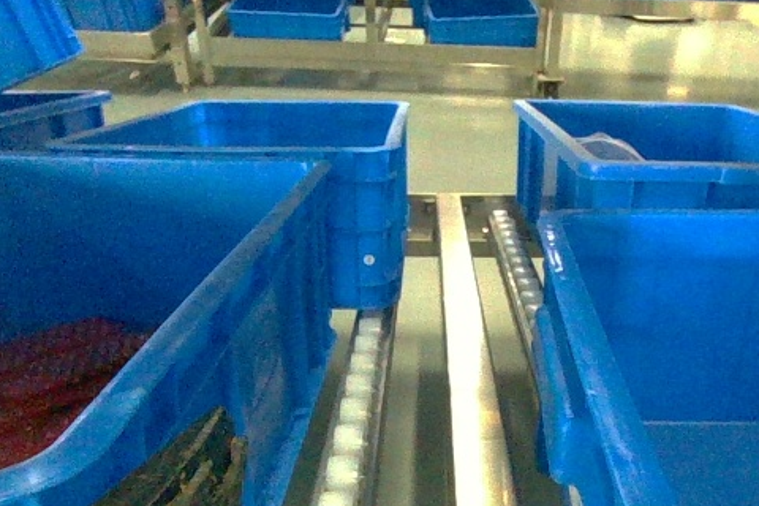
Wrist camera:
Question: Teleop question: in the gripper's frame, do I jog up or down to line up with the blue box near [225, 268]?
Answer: down

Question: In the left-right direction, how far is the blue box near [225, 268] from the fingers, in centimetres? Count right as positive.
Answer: -11.5

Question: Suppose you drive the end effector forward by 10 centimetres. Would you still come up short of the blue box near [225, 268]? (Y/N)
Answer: Y

